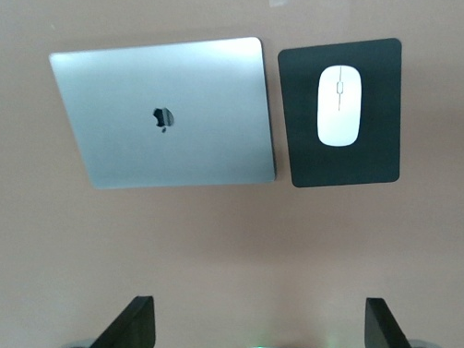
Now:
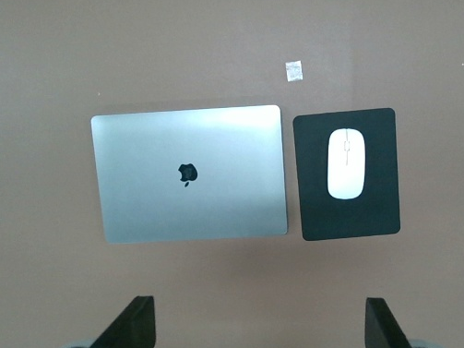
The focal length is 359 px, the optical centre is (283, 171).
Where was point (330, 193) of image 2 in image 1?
[321, 139]
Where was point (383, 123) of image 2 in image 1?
[385, 57]
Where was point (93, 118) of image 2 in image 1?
[52, 56]
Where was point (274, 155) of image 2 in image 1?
[257, 97]
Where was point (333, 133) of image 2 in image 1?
[324, 71]
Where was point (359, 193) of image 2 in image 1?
[353, 140]
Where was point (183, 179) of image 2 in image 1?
[159, 124]
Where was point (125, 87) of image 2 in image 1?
[81, 18]
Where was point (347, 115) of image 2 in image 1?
[342, 49]
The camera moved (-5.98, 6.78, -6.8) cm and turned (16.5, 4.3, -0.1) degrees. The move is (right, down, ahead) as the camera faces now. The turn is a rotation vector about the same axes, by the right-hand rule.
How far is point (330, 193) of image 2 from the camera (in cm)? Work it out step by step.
Same point in image 1: (321, 139)
Lens distortion: small
With the camera's turn undone = (321, 139) rotated by (-16.5, -4.3, 0.1) degrees = (294, 243)
Parallax in y = 243 - 193 = 50 px
Pixels from centre = 243 - 171 = 72 px
Depth = (focal length * move down - pixels from centre * move ahead) / parallax = (359 * 6.78 - 72 * (-6.8)) / 50 = (2434.02 - (-489.6)) / 50 = 2923.62 / 50 = 58.5 cm
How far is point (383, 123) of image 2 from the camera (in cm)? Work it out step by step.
Same point in image 1: (385, 57)
Lens distortion: small
With the camera's turn undone = (385, 57) rotated by (-16.5, -4.3, 0.1) degrees = (352, 165)
Parallax in y = 165 - 123 = 42 px
Pixels from centre = 165 - 171 = -6 px
Depth = (focal length * move down - pixels from centre * move ahead) / parallax = (359 * 6.78 - (-6) * (-6.8)) / 42 = (2434.02 - 40.8) / 42 = 2393.22 / 42 = 57.0 cm
